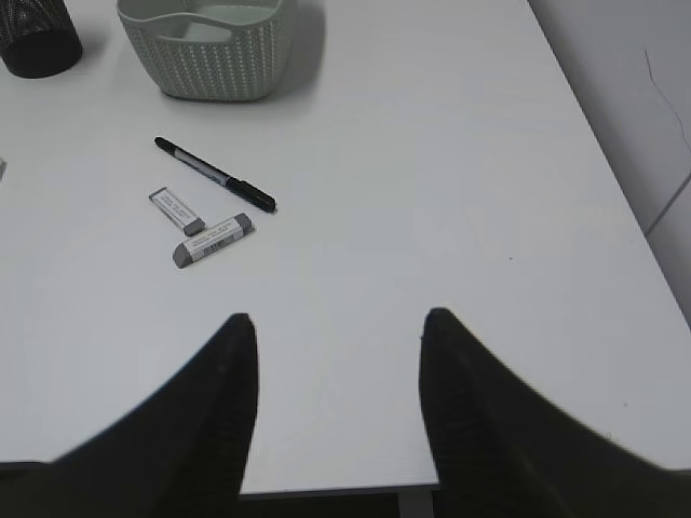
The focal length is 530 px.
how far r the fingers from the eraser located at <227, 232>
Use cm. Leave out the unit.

31.0

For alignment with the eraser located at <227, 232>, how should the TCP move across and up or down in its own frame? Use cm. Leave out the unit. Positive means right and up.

(-8.5, -9.4)

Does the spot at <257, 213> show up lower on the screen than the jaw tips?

no

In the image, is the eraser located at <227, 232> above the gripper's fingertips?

yes

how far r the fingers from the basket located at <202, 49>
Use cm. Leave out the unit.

41.4

